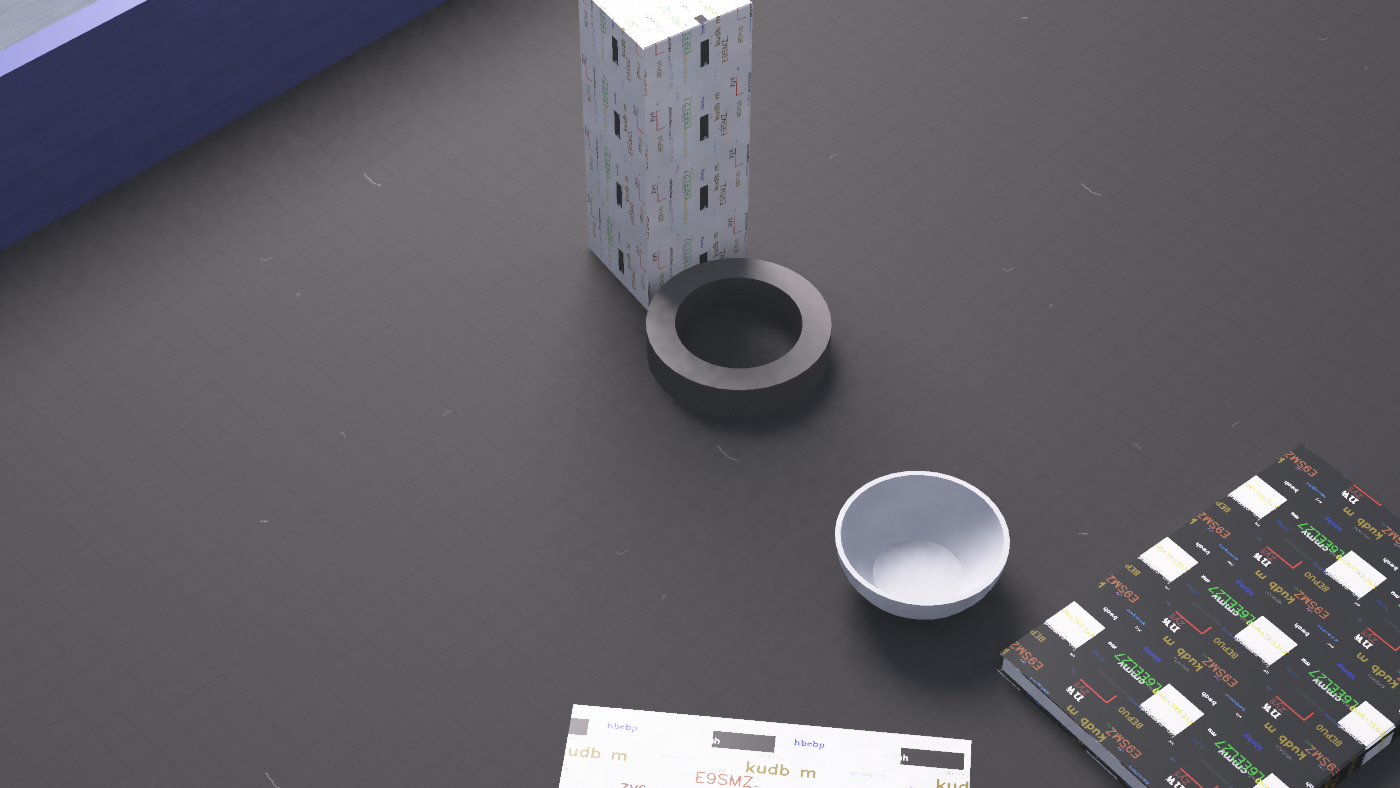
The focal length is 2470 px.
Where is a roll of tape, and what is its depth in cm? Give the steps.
Position in the image: (741, 383)
Edges: (646, 338), (830, 338)
Span in pixels = 830 − 646 = 184 px
Actual span ≈ 10.9 cm
Distance from the camera = focal length × actual span / span in pixels = 2470 × 10.9 / 184 = 146.3 cm
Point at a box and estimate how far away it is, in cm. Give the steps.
Position in the image: (665, 134)
Edges: (585, 155), (748, 155)
Span in pixels = 748 − 585 = 163 px
Actual span ≈ 9.8 cm
Distance from the camera = focal length × actual span / span in pixels = 2470 × 9.8 / 163 = 148.5 cm
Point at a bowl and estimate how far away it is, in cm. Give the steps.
Position in the image: (921, 544)
Edges: (836, 545), (1009, 545)
Span in pixels = 1009 − 836 = 173 px
Actual span ≈ 9.4 cm
Distance from the camera = focal length × actual span / span in pixels = 2470 × 9.4 / 173 = 134.2 cm
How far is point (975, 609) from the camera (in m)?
1.351
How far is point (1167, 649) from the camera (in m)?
1.313
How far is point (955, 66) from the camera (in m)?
1.666
